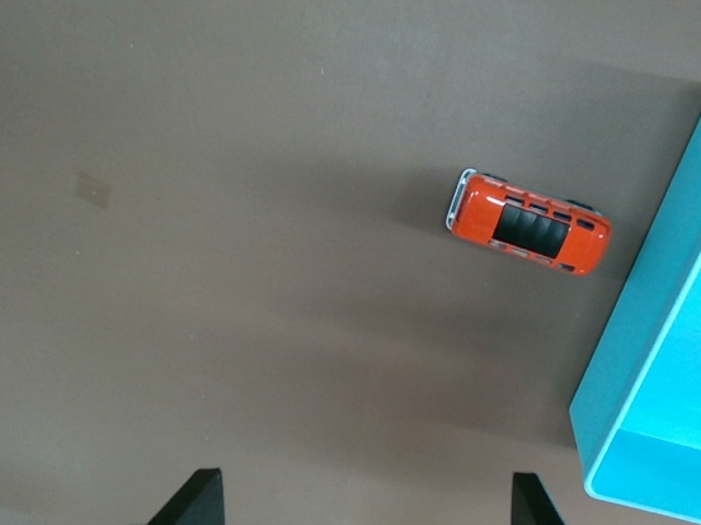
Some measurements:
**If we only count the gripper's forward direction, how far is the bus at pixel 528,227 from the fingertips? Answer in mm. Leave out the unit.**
201

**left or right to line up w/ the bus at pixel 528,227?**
right

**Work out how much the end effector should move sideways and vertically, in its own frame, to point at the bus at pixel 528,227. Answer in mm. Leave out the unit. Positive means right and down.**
(102, -94)

